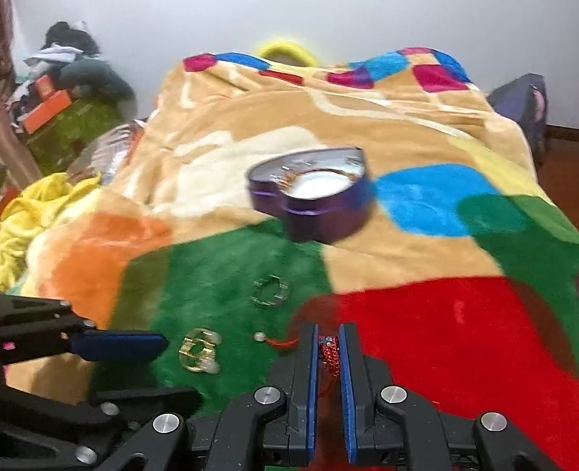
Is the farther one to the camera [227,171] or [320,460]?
[227,171]

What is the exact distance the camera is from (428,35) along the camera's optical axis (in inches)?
44.65

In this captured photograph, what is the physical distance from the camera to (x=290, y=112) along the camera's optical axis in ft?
1.27

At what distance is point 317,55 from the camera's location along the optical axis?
52.31 inches

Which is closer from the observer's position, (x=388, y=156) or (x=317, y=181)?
(x=317, y=181)

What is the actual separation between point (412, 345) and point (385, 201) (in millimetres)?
133

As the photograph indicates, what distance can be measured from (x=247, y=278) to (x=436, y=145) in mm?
231

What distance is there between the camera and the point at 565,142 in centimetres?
122.5

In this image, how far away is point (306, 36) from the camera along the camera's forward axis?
1270mm

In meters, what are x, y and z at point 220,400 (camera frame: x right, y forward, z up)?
(-0.036, 0.143, -0.081)

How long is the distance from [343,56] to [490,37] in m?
0.70

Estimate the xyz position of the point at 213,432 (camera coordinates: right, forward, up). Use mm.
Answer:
(-20, 66, -47)

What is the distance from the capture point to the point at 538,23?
0.89 meters

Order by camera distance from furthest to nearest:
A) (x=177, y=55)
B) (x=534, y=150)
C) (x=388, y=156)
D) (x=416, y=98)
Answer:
(x=177, y=55) > (x=534, y=150) > (x=416, y=98) > (x=388, y=156)

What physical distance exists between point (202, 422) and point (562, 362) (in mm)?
169

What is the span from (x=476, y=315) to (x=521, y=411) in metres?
0.06

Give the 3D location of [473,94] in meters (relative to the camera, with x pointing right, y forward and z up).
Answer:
(0.368, 0.543, 0.297)

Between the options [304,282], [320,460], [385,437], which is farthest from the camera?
[304,282]

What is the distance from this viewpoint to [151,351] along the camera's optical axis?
0.555ft

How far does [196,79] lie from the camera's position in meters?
0.68

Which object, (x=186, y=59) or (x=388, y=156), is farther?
(x=186, y=59)

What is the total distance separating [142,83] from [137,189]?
1.61 m

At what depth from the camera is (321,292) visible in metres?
0.19
